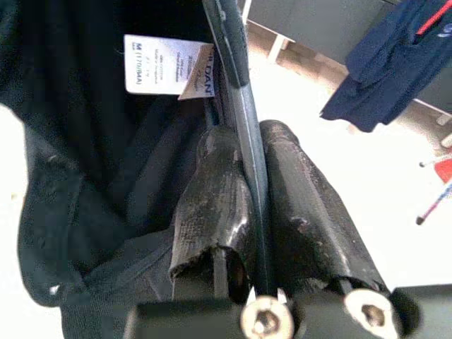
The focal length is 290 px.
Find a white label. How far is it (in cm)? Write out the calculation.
Location: (166, 68)
Endpoints: (124, 64), (211, 72)
Size in pixels = √((211 − 124)² + (72 − 64)²) = 87 px
Real size ≈ 3.4 cm
Depth = focal length × real size ÷ size in pixels = 290 × 3.4 ÷ 87 = 11.3 cm
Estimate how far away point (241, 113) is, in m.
0.064
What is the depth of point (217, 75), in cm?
12.0
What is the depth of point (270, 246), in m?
0.062
